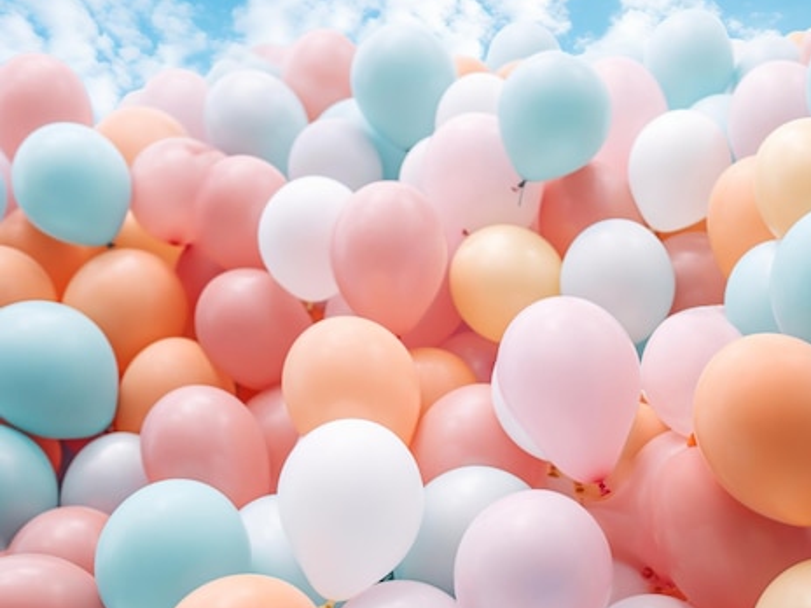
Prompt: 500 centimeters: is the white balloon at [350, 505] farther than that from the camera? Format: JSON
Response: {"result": false}

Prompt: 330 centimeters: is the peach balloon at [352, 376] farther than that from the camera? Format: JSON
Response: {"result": false}

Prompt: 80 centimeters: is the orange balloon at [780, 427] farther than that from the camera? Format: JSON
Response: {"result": true}

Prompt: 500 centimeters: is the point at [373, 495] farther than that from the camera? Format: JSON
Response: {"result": false}

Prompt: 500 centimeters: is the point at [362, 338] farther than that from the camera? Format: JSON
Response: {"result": false}

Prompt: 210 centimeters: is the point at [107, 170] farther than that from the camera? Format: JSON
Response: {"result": true}

